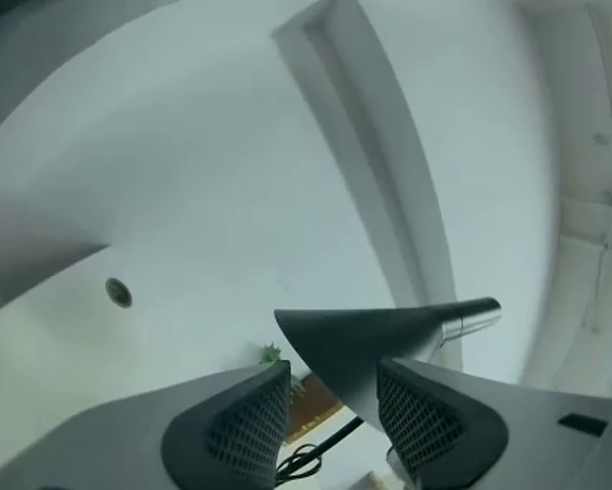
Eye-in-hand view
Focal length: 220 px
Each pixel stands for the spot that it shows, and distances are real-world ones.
line length the point at [201, 260] to the point at [278, 188]	24.2 cm.
Euclidean distance the point at [472, 120] to the point at [371, 445]	163.8 cm.
viewer distance to the point at [472, 120]	46.7 cm.
lens-to-point at [417, 65] distance	38.5 cm.
depth reading for the point at [371, 445]	97.0 cm.
the point at [278, 188] vs the point at [310, 304] closest	The point at [278, 188].
estimated depth of the point at [201, 260]	47.7 cm.
measured depth of the point at [320, 175]	53.9 cm.
